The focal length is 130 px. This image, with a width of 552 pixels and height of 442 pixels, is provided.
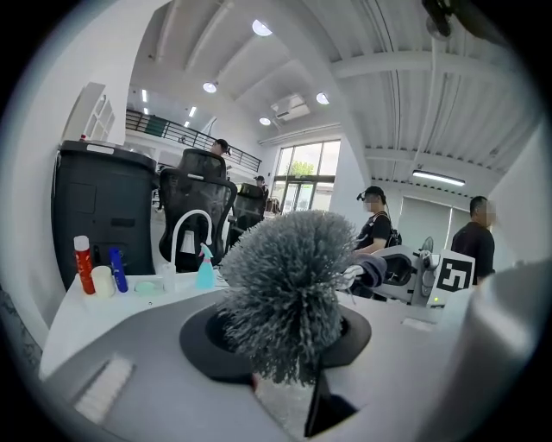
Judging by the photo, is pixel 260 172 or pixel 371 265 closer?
pixel 371 265

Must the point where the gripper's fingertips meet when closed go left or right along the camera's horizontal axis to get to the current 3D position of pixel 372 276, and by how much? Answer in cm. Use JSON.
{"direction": "right", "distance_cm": 15.0}

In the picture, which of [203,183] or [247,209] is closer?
[203,183]

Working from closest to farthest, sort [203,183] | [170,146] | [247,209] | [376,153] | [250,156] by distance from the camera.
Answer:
[203,183]
[247,209]
[376,153]
[170,146]
[250,156]

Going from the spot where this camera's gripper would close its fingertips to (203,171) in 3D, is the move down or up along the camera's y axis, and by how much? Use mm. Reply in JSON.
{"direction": "up", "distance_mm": 341}

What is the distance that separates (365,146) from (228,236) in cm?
293.0

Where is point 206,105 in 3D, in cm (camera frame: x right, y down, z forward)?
(-270.1, -448.2, 376.9)

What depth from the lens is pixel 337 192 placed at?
412.5cm

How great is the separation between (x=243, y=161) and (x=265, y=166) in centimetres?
107.1

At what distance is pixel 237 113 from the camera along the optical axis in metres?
4.65

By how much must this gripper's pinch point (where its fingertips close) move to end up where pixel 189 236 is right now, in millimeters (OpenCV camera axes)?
(-573, 53, 651)

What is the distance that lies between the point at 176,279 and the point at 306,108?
5.82 metres

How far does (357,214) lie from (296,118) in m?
4.49

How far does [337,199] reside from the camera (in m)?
4.12

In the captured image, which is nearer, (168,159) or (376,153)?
(376,153)

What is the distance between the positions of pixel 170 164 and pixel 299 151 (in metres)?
5.11

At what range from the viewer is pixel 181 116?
350.4cm

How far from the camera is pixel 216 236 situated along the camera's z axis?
2.884ft

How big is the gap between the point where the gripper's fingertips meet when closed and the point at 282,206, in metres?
5.74

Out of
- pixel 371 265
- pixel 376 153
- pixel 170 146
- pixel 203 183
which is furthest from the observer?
pixel 170 146

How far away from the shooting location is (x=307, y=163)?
197.86 inches

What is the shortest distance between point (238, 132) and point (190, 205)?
5.92 m

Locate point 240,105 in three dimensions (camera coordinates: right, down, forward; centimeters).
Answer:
(-151.2, -489.8, 442.5)

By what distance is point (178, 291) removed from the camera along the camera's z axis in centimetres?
44.1

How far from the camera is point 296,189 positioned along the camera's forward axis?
17.625 ft

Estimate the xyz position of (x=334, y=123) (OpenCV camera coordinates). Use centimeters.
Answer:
(204.9, -336.2, 372.4)

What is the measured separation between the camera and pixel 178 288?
45.0cm
